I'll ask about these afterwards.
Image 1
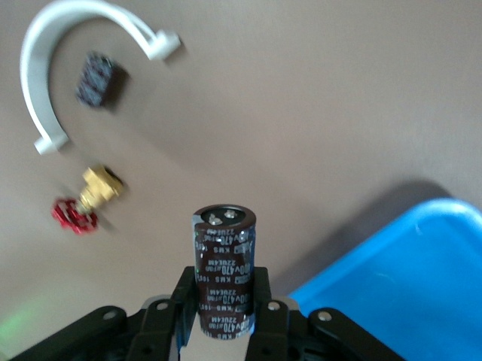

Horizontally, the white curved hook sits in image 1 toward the left.
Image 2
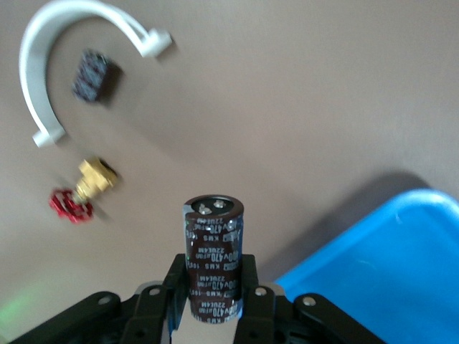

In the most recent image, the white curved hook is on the left.
